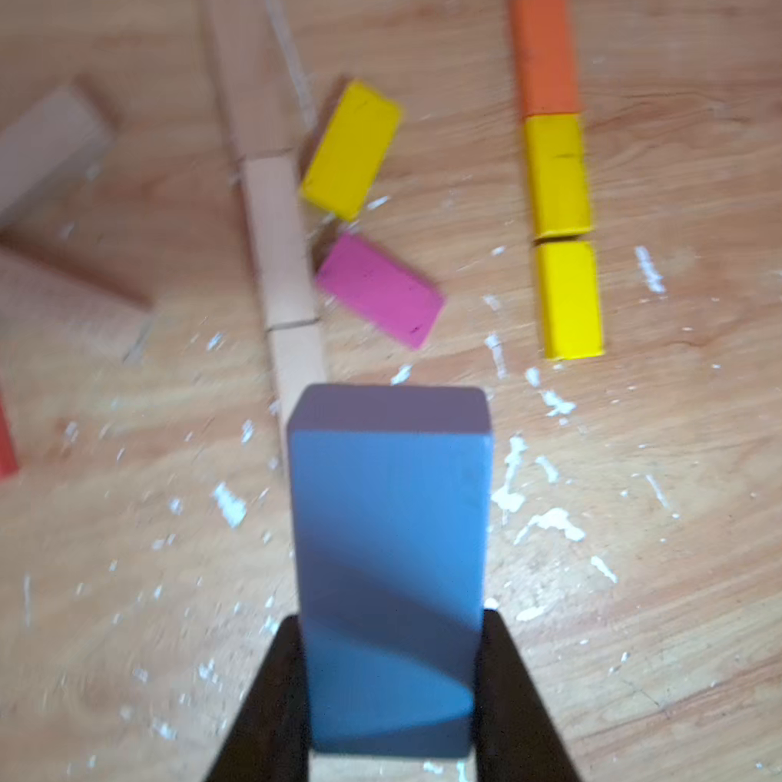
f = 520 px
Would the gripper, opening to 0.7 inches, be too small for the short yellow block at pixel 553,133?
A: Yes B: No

A

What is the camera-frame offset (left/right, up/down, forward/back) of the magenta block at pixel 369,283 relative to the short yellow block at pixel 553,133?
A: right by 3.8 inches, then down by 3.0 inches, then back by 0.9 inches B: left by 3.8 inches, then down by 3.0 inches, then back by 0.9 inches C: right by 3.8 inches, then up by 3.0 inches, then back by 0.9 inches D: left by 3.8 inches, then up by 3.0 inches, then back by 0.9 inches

B

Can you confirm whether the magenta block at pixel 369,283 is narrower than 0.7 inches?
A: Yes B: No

B

